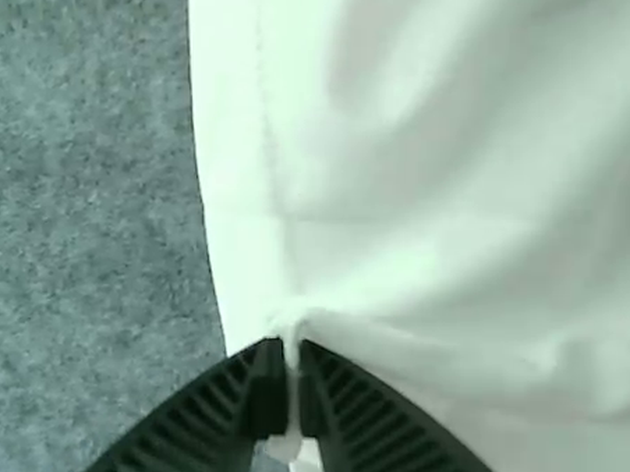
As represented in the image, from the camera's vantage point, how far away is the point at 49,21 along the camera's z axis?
0.15 m

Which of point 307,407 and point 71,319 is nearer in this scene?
point 307,407

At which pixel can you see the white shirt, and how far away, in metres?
(508, 195), 0.125 metres

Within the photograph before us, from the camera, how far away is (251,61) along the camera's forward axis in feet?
0.43

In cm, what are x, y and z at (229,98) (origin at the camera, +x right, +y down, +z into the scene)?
(-1.8, -2.9, 13.5)

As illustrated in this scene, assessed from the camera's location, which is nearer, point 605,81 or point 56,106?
point 605,81

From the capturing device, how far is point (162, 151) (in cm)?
14.4

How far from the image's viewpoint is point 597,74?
12.0 centimetres

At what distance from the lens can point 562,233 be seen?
12.4 cm

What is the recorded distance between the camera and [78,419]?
0.520 feet

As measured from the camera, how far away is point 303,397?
0.12m

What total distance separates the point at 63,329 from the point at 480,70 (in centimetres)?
11.4

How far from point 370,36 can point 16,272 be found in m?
0.10

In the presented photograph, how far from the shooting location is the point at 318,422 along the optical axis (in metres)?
0.11

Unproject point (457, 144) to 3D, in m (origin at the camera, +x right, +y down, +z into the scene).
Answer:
(0.029, -0.018, 0.127)

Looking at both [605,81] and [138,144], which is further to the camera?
[138,144]

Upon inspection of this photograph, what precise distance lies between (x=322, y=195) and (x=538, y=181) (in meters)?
0.04
